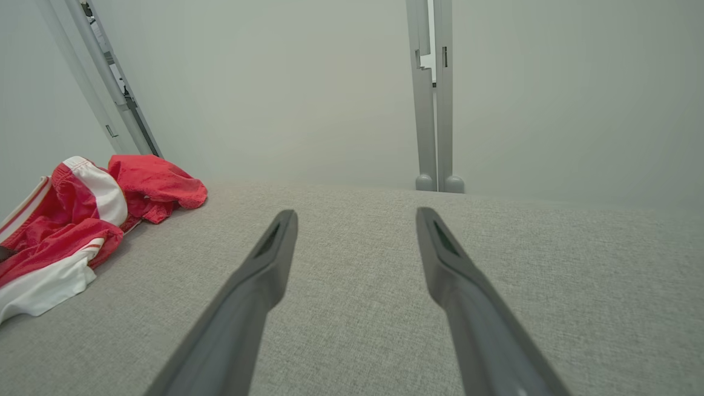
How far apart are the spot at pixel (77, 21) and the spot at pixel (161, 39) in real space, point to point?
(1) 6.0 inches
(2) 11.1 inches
(2)

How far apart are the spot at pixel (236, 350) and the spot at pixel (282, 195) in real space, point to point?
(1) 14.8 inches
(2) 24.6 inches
(1)

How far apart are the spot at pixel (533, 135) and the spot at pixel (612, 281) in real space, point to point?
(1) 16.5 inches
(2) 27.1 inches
(1)

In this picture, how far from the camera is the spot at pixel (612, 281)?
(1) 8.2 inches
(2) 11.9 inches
(1)

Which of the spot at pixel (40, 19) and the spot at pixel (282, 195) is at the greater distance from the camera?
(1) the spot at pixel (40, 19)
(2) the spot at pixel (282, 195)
(1)

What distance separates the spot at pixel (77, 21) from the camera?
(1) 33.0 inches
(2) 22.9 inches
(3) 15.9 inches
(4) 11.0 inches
(1)

